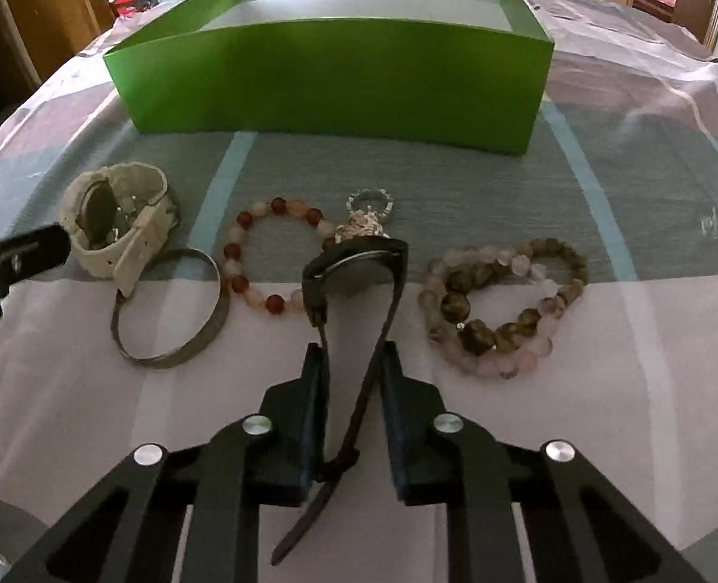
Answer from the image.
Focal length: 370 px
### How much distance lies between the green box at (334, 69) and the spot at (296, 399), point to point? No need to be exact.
0.16 metres

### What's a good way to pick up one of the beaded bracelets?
Gently pinch a few beads and lift.

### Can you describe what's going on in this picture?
A black gripper is reaching toward a dark-strapped watch on a striped cloth. Around it are a pale watch, a metal bangle, beaded bracelets and a small shiny trinket. An open green box sits behind them.

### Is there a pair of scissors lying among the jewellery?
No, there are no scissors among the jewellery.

